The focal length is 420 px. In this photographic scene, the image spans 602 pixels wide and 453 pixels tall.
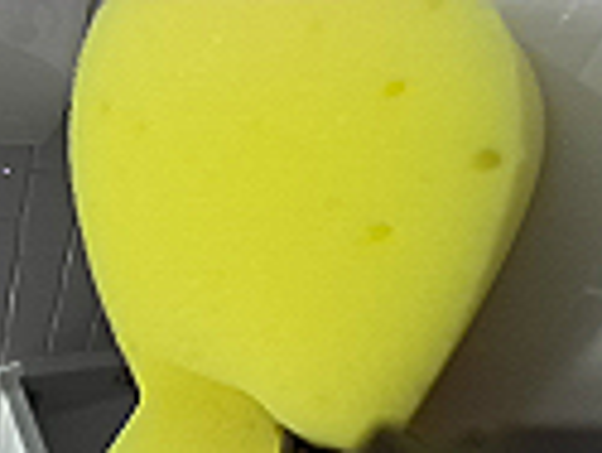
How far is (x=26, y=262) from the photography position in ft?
2.18

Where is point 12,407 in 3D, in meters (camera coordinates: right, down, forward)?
(-0.514, 0.323, 0.690)

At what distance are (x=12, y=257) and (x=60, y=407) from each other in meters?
0.39

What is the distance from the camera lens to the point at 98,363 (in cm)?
86.2

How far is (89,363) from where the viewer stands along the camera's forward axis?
84.7 centimetres

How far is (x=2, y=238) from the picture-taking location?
615 mm

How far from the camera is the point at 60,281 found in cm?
72.7

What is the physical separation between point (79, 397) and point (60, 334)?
172mm

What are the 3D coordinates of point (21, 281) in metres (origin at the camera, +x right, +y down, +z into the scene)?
(-0.483, 0.096, 0.676)

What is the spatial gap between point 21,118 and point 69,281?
1.444 feet

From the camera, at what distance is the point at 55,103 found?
393 millimetres

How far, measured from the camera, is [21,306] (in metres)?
0.70

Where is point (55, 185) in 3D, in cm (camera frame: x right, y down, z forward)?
(-39.1, -6.6, 63.0)

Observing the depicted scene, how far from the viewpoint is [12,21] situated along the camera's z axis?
32.9cm

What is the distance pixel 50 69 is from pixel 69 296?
1.715 ft

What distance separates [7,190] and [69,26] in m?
0.35

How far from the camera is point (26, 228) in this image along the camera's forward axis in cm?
63.5
